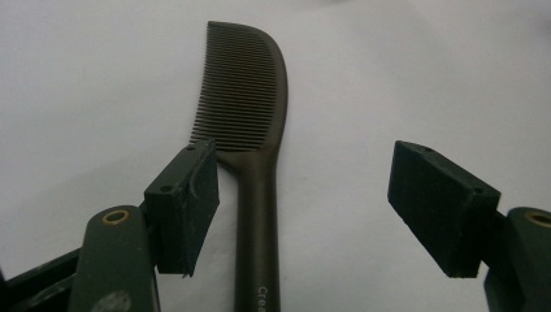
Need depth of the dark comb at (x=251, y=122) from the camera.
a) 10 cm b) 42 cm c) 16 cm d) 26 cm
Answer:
c
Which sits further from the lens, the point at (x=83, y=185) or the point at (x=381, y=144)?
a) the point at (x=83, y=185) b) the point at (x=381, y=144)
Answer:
b
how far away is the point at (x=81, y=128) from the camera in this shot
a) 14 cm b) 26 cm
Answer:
a
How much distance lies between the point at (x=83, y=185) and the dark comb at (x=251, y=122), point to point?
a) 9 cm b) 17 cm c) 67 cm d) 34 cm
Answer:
a
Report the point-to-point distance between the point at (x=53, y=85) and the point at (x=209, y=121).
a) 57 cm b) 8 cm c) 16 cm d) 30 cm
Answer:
b
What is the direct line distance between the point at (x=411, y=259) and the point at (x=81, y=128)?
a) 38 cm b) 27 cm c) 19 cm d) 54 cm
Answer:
c
